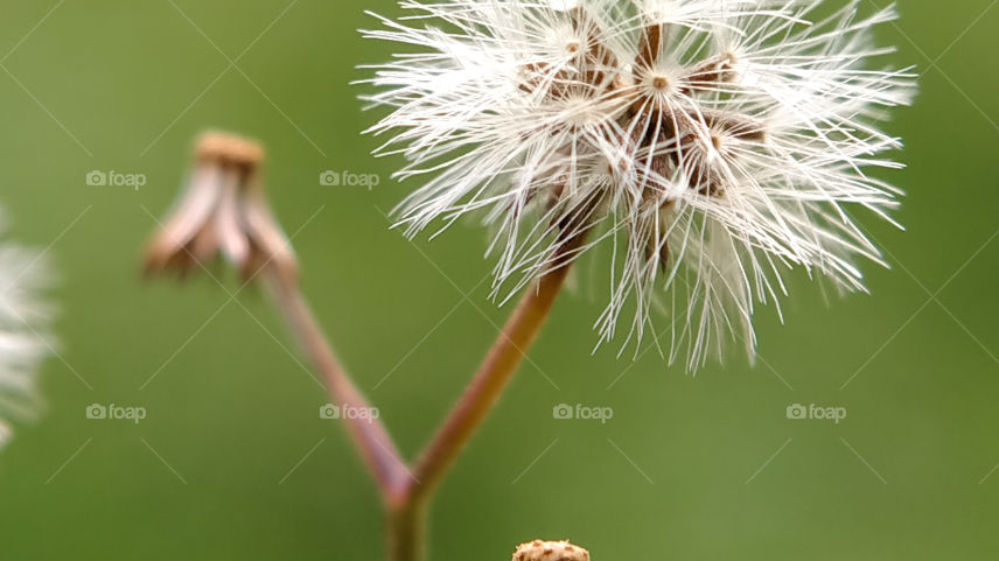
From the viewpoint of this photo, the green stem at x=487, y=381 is 57 mm away.
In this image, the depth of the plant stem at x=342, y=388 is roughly 63 mm.
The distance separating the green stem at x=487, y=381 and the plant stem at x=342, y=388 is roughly 7 mm.
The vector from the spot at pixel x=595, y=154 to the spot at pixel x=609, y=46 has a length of 3 mm.
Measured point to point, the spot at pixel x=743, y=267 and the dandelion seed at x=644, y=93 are 6 mm apart.
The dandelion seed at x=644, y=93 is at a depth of 59 mm.
